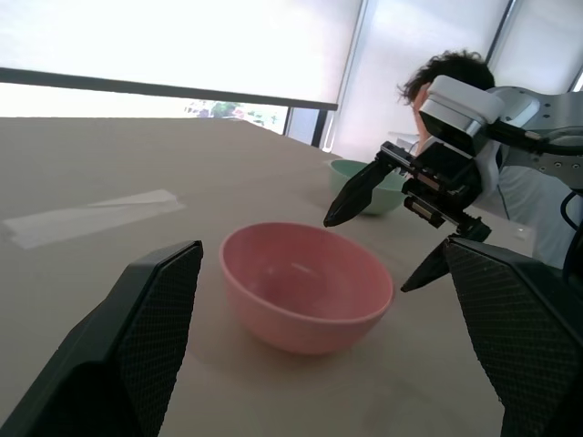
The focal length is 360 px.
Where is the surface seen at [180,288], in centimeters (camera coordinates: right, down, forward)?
(-2.6, 1.6, 8.5)

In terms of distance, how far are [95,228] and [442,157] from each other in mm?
335

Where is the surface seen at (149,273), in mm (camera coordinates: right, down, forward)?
(-29, 11, 74)

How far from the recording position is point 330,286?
323mm

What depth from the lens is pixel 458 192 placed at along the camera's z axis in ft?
0.873

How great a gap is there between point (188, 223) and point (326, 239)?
0.175 meters

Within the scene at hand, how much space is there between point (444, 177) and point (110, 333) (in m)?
0.250

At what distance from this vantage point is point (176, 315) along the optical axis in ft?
0.268

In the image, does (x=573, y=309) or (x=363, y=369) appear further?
(x=363, y=369)

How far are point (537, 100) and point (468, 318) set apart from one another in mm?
287

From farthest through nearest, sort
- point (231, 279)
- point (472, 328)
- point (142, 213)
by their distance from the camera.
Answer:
point (142, 213)
point (231, 279)
point (472, 328)

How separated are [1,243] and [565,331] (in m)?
0.395

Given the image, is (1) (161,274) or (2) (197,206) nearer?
(1) (161,274)

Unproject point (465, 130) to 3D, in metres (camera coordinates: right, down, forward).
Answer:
(0.115, -0.059, 0.235)

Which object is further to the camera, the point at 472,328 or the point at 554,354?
the point at 472,328

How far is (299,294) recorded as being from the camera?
0.321 m

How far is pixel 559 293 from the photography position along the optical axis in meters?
0.066

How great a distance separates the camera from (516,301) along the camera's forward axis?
0.231ft

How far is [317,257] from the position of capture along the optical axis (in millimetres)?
337

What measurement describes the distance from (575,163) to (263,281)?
271 mm

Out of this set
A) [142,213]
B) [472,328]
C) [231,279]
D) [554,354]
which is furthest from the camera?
[142,213]

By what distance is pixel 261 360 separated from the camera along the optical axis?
250 mm

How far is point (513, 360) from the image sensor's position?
2.85 inches
